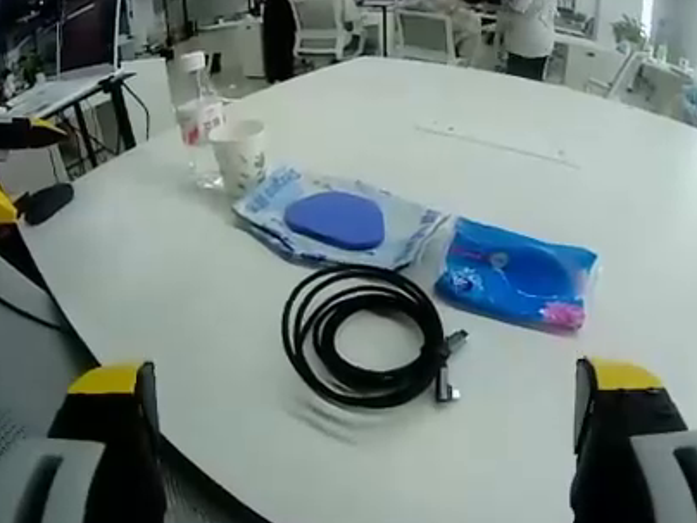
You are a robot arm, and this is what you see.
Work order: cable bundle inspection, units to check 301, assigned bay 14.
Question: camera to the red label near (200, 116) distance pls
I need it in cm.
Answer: 39.6 cm

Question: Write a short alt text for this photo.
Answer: A coiled black cable, two blue wipes-style packets, a paper cup and a clear bottle on a white table in an office.

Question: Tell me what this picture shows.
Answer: It shows a white table seen from between two black and yellow gripper fingers, with a coiled cable, two packets, a cup and a bottle on it, and office chairs and people in the background.

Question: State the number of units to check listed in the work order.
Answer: The work order lists 301 units to check.

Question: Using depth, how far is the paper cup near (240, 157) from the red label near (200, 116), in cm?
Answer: 7.9 cm

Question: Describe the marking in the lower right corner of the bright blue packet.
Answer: There is a pink, flower-like design in that corner.

